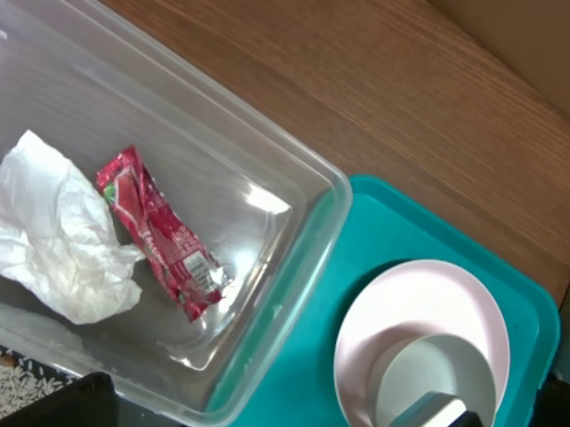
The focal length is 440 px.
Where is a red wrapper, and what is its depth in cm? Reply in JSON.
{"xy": [187, 269], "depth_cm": 32.1}
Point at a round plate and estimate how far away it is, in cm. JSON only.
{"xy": [424, 300], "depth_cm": 41.9}
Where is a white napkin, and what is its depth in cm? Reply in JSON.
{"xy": [38, 234], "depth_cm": 28.5}
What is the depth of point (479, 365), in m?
0.408
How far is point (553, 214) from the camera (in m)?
0.494
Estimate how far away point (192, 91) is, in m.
0.271
